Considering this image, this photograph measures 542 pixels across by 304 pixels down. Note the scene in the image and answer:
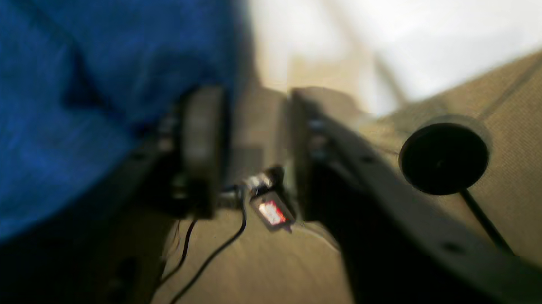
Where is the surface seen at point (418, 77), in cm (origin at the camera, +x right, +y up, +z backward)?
(5.5, 2.8, -11.8)

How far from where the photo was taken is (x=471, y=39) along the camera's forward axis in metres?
0.110

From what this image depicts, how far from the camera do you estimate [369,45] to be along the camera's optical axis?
0.115 meters

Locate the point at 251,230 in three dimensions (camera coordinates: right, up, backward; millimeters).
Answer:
(-69, -269, -1075)

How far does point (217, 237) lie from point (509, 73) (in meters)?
0.957

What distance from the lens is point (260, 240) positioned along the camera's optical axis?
1090 millimetres

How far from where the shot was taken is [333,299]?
115.9cm

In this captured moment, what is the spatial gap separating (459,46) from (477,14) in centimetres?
1.1

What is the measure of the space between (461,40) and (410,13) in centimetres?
2.1

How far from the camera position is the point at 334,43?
116 millimetres

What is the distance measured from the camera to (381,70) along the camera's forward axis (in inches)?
4.63

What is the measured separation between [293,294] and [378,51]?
1208 millimetres

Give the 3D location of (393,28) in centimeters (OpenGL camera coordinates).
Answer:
(4.4, 4.5, -11.1)

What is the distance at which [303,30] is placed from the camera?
115 mm

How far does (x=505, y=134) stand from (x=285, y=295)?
2.910 ft

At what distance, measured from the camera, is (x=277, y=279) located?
1159mm

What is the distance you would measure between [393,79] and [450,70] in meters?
0.020

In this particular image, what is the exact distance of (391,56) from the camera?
11.6 centimetres
